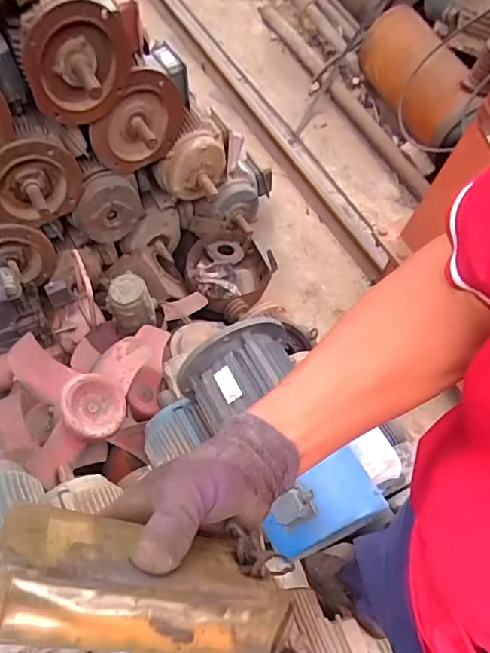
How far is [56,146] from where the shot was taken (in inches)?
65.94

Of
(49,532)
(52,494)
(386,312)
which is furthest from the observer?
(52,494)

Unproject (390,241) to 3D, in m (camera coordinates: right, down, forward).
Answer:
(0.484, -0.251, 1.886)

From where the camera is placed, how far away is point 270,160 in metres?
2.409

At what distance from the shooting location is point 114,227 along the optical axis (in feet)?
6.435

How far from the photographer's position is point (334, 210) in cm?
244.0

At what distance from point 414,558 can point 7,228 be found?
1.735m

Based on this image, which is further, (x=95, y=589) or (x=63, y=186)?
(x=63, y=186)

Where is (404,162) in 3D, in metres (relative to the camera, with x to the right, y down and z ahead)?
(0.689, -0.668, 2.542)

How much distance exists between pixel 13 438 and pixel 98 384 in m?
0.368

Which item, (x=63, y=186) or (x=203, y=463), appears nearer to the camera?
(x=203, y=463)

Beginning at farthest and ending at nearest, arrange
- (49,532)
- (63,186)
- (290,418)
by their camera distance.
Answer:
(63,186), (290,418), (49,532)

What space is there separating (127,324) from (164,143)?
0.627m

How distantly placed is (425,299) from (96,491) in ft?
3.246

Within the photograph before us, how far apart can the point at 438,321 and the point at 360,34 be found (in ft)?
8.303

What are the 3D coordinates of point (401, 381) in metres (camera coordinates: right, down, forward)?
(0.115, 0.047, 0.385)

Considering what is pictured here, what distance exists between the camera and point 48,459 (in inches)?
50.34

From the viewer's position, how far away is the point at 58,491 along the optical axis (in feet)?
3.633

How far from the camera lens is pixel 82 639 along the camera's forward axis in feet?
0.721

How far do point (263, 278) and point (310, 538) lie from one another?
4.302 ft

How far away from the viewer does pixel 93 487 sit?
1.146 m

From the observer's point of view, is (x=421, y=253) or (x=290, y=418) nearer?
(x=290, y=418)

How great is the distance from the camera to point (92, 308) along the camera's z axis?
6.144 feet
